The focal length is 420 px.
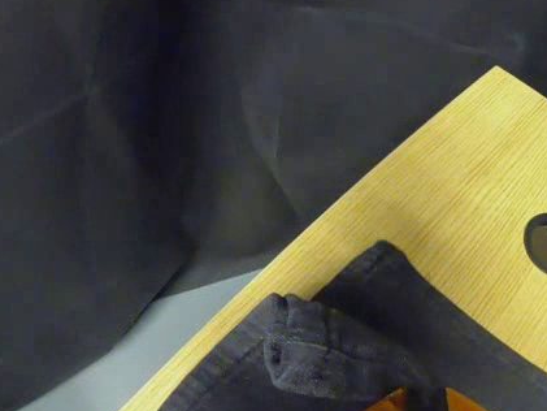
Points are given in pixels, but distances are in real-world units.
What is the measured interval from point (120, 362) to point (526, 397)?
1026mm

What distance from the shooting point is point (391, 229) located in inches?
10.81

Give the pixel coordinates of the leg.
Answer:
(326, 366)

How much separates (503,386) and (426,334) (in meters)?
0.067

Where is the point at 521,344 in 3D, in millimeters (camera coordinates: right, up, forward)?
(159, -108, 227)

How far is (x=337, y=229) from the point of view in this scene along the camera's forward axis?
27.9 centimetres

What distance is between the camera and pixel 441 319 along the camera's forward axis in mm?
243

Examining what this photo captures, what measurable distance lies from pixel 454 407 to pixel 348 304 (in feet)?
0.463

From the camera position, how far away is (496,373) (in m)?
0.220

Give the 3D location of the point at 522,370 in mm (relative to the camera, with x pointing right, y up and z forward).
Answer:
(157, -127, 219)

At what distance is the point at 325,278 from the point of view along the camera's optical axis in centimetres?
26.6

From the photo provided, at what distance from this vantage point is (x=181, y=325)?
102.4 cm

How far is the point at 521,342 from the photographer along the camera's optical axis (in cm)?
22.8

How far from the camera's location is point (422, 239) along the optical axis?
26.8 cm

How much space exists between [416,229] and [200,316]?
2.862ft
